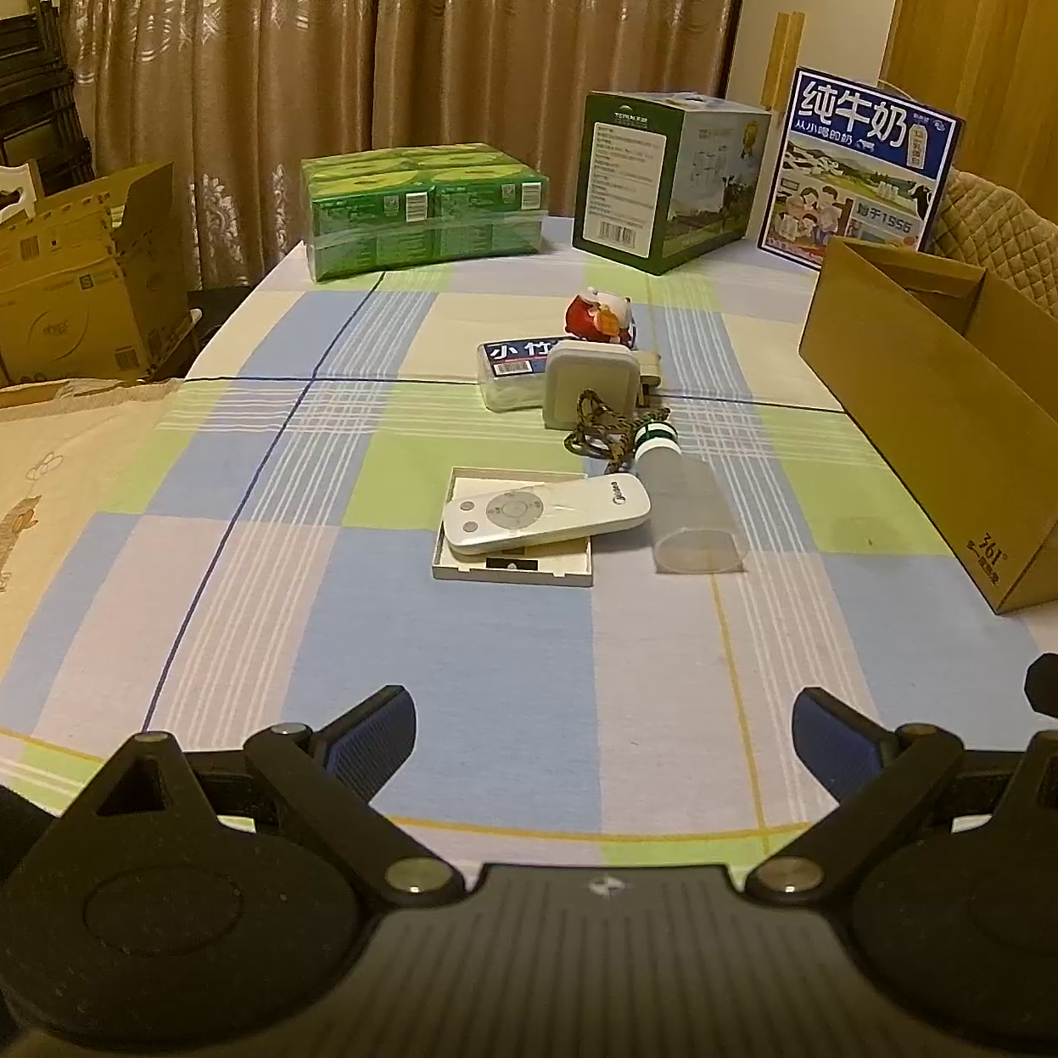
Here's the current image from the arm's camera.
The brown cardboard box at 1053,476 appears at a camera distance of 0.306 m.
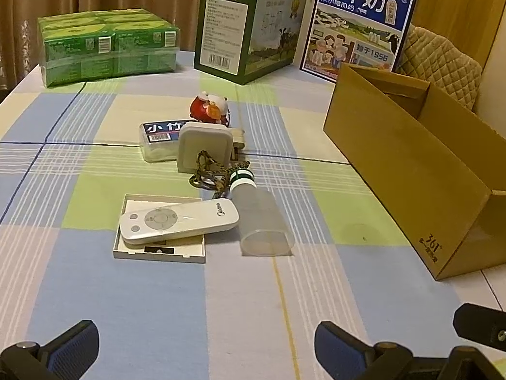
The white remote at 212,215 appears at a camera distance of 0.362 m.
